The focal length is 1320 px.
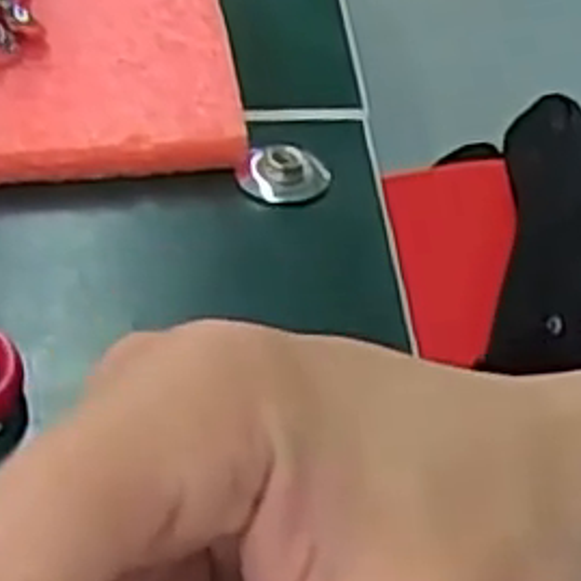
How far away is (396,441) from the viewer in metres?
0.194

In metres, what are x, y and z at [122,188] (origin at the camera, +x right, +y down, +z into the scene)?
(-0.045, -0.027, 0.348)

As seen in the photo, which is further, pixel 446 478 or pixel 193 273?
pixel 193 273

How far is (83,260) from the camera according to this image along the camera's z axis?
326mm

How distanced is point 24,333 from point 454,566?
0.490 feet

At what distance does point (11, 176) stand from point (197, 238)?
0.172 ft

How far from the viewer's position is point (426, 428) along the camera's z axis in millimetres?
197

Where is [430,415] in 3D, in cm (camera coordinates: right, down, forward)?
(2.1, 1.9, 19.9)

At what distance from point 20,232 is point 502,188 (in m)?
0.558

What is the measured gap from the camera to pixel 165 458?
17.9cm

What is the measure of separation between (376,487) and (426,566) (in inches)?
0.52

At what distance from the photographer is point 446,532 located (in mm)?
191

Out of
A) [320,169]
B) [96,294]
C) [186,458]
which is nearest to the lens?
[186,458]

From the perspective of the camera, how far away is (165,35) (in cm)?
37.3

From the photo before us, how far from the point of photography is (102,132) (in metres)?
0.341

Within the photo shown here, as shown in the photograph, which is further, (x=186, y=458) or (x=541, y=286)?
(x=541, y=286)

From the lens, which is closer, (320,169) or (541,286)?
(320,169)

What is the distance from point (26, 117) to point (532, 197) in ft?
1.397

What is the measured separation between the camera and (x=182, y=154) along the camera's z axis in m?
0.346

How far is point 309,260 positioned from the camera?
0.324 metres

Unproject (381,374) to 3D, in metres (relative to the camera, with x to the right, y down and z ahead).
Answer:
(0.014, 0.013, 0.203)

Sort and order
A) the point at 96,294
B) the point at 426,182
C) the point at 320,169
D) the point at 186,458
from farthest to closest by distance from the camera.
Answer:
the point at 426,182, the point at 320,169, the point at 96,294, the point at 186,458

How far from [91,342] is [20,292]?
26mm
